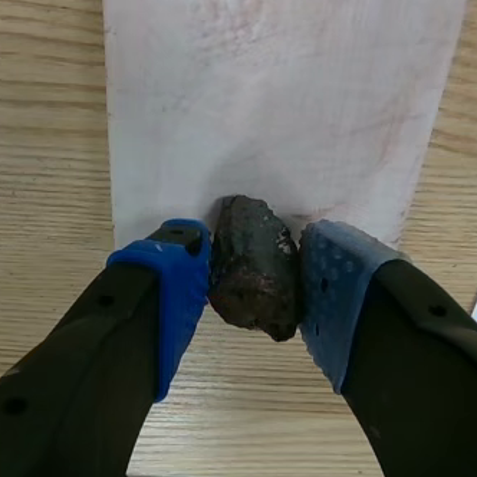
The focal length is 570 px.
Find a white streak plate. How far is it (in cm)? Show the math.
Position in the image: (286, 55)
Edges: (107, 64), (450, 64)
Size in pixels = 450 - 107 = 343 px
Real size ≈ 6.1 cm
Distance from the camera = focal length × real size / size in pixels = 570 × 6.1 / 343 = 10.1 cm
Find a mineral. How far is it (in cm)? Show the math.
Position in the image: (250, 259)
Edges: (211, 266), (299, 270)
Size in pixels = √((299 - 211)² + (270 - 266)²) = 88 px
Real size ≈ 2.0 cm
Distance from the camera = focal length × real size / size in pixels = 570 × 2.0 / 88 = 13.0 cm
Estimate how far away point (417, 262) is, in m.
0.137
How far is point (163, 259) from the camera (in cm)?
11.1
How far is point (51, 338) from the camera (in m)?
0.088
